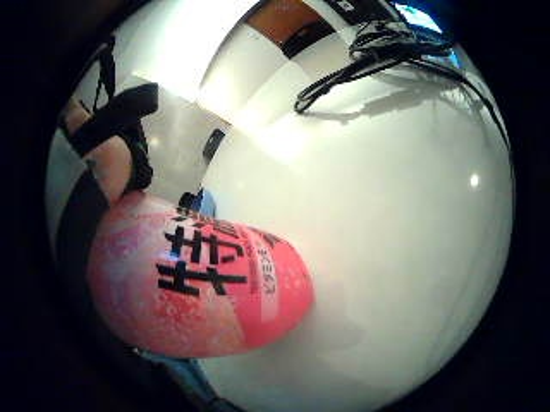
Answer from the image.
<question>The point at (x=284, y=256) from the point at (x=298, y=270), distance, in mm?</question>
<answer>13mm</answer>
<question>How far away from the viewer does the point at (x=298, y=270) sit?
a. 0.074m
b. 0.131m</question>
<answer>a</answer>
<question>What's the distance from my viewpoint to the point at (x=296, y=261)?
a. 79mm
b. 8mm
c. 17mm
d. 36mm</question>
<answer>a</answer>
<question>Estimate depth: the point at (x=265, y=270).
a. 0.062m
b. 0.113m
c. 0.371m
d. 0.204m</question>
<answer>a</answer>
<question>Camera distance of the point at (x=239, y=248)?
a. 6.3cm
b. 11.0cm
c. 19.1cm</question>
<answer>a</answer>
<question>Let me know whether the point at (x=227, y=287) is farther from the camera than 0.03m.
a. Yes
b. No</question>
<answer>a</answer>
